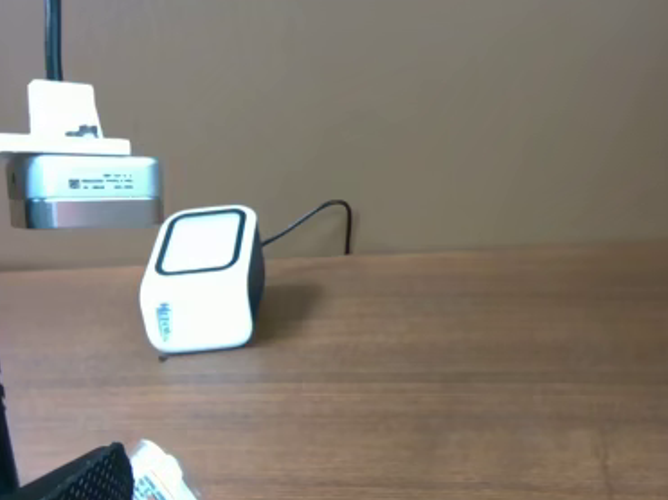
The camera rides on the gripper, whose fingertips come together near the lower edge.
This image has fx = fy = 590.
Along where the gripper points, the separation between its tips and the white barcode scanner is fourteen inches.
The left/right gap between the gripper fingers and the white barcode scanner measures seven inches left.
